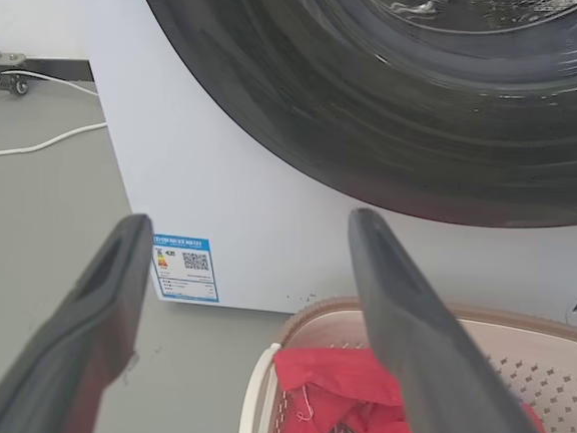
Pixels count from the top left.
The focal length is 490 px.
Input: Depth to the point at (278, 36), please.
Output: 31.4 centimeters.
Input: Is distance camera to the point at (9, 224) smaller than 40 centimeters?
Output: Nope.
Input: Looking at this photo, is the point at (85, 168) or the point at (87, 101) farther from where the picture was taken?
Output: The point at (87, 101).
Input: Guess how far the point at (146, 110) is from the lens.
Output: 39.9 centimeters.
